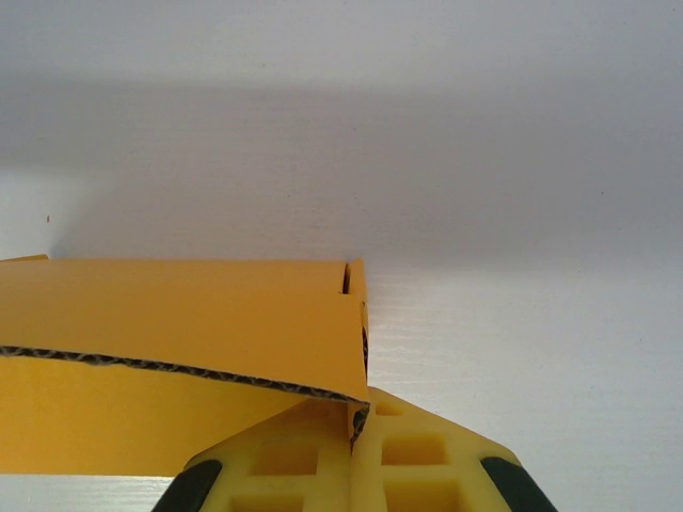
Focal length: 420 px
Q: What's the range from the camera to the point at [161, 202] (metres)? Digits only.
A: 0.198
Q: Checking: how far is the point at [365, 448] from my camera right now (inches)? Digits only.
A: 2.7
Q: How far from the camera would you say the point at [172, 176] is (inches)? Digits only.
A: 7.8
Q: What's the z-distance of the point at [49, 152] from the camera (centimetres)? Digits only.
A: 19.9
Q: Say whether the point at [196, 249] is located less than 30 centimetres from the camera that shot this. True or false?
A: True
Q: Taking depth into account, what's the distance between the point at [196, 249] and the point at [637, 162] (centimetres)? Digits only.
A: 21.3
